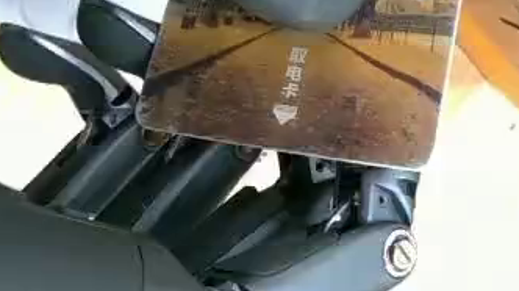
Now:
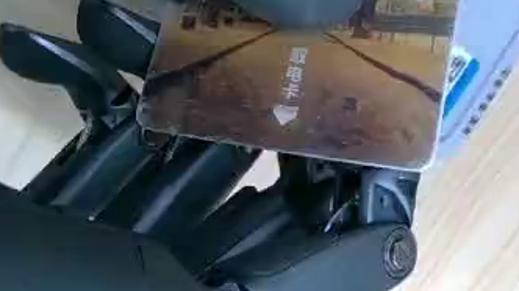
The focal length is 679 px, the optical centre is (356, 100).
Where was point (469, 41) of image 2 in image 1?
hidden
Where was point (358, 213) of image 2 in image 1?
moved
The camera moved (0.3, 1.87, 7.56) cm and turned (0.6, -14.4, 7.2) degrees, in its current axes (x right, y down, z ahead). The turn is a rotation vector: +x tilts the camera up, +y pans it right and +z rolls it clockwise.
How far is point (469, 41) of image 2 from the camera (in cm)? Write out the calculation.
Same point in image 1: hidden, so can't triangulate
Depth ~ 17.2 cm
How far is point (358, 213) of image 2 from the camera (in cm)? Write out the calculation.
Same point in image 1: it moved, so can't triangulate
Depth ~ 12.9 cm
